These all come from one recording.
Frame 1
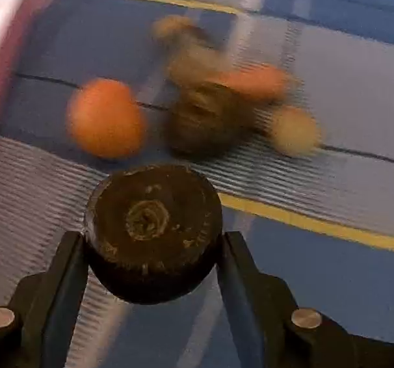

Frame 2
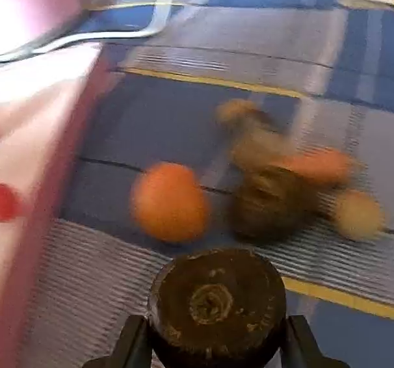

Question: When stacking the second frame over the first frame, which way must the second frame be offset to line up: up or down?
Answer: Up.

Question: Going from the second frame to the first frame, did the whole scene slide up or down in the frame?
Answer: Up.

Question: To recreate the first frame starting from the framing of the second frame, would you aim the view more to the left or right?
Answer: Right.

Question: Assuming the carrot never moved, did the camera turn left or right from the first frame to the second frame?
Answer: Left.

